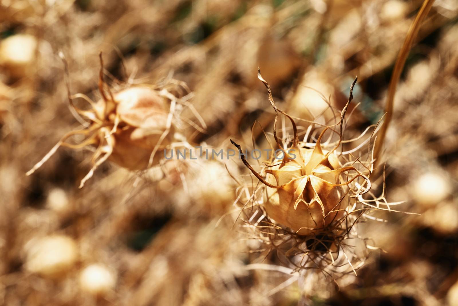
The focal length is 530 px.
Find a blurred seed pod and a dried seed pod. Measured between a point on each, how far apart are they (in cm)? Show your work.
Blurred seed pod: pixel (123, 126), depth: about 14.3 cm
Dried seed pod: pixel (306, 181), depth: about 11.7 cm
Difference across the image: about 4.7 cm
Depth difference = 14.3 - 11.7 = 2.6 cm
Total distance = sqrt(difference across the image^2 + depth difference^2) = sqrt(4.7^2 + 2.6^2) = 5.4 cm
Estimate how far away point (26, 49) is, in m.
0.194
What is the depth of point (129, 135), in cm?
14.2
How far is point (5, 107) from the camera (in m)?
0.192
